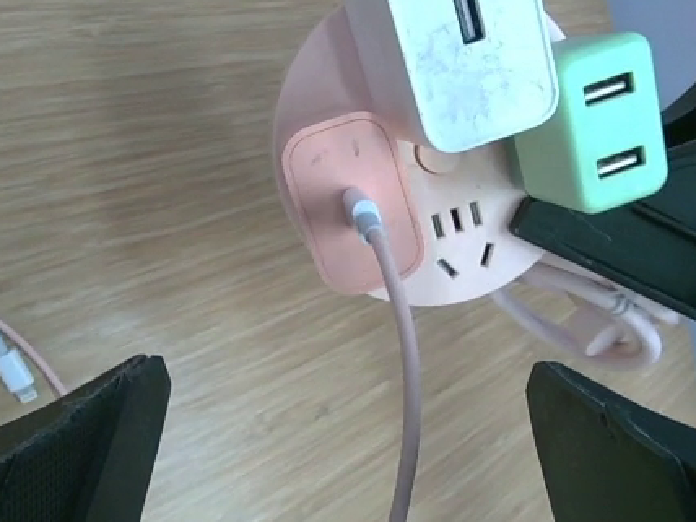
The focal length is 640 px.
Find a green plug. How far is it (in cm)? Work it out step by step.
Position in the image: (591, 119)
Edge pixels: (573, 40), (598, 212)
Span in the image = √((598 - 573)² + (212 - 40)²) = 174 px
True span ≈ 4.1 cm
Depth = focal length × true span / span in the image = 640 × 4.1 / 174 = 15.1 cm
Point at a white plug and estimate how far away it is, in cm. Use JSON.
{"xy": [457, 21], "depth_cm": 12.8}
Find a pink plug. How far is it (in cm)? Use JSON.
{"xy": [356, 200], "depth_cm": 15.3}
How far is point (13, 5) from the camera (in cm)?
24.2
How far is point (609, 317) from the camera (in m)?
0.253
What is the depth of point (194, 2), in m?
0.290
